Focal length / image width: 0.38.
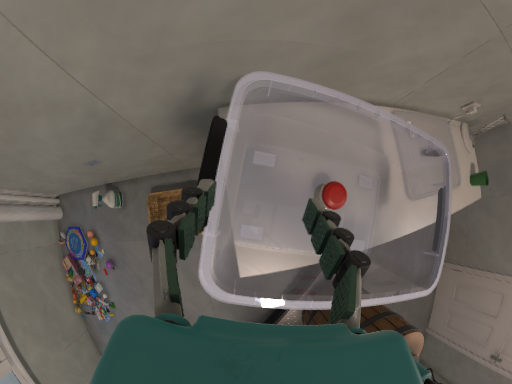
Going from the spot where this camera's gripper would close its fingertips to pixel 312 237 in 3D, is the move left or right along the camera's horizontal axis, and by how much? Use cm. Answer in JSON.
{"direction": "right", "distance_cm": 3.7}

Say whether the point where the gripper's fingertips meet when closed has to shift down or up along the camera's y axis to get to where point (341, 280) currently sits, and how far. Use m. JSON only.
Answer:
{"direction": "down", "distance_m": 0.033}

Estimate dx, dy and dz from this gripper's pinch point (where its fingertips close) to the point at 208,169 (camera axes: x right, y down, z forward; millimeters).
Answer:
(-52, -36, 40)

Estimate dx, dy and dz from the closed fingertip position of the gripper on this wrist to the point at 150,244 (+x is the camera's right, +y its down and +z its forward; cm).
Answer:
(-5.5, 1.2, -6.7)

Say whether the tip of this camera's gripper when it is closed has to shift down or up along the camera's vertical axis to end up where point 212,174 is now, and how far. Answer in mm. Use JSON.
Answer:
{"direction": "up", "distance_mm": 31}

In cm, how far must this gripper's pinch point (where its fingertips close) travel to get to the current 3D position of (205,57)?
28.1

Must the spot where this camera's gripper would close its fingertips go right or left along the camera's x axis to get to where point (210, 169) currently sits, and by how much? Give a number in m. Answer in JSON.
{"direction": "left", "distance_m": 0.050}

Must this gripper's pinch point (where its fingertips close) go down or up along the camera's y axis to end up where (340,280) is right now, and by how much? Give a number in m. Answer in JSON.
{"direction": "down", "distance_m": 0.036}

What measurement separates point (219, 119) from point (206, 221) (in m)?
0.107

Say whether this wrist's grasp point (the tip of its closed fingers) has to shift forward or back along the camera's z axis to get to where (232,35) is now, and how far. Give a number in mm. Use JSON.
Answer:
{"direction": "forward", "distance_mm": 75}

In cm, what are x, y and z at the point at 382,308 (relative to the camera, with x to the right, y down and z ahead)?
(51.4, 47.3, 57.0)

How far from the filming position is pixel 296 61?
0.304 meters

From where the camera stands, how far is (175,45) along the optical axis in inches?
8.63

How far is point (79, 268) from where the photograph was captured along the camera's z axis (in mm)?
925

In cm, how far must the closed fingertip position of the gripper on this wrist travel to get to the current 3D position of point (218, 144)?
8.6

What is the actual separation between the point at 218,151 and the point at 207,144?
1.4cm

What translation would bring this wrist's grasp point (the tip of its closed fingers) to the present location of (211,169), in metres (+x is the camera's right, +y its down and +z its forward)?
(-0.049, -0.036, 0.040)

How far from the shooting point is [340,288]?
85 millimetres

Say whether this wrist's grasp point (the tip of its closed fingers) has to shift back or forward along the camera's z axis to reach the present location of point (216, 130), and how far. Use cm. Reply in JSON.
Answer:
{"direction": "forward", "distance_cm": 4.3}

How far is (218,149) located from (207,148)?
0.012m
